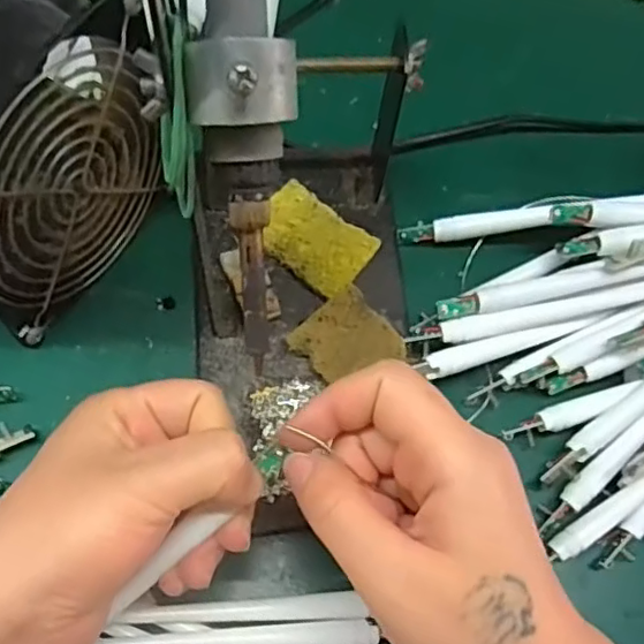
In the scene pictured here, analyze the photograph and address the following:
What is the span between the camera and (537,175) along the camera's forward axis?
0.378m

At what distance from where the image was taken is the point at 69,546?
181 millimetres

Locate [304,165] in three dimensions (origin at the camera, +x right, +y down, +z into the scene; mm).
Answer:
(-10, -77, 358)

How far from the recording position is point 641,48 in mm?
420

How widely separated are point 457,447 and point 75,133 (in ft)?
0.611

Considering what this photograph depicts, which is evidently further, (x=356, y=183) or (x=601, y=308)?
(x=356, y=183)

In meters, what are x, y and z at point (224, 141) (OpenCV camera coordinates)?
(-0.028, -0.050, 0.197)

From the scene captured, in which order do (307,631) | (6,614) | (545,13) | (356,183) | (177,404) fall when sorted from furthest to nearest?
(545,13), (356,183), (307,631), (177,404), (6,614)

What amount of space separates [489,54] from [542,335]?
18.6 cm

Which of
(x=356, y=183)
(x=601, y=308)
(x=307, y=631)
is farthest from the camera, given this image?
(x=356, y=183)

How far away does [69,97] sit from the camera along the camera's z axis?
0.254 meters

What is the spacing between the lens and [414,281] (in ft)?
1.144

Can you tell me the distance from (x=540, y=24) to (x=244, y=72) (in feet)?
0.999

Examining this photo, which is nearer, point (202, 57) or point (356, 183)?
point (202, 57)

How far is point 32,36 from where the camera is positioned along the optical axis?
0.239 m

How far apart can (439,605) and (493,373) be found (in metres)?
0.151

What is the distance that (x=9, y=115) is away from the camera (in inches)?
9.16

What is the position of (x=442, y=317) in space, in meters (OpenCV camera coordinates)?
(0.054, -0.001, 0.315)

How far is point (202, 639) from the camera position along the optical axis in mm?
247

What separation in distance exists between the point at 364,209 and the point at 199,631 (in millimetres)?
214

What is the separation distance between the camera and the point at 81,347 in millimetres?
320

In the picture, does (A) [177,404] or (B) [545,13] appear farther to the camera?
(B) [545,13]

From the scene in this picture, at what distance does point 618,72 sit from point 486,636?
13.54 inches
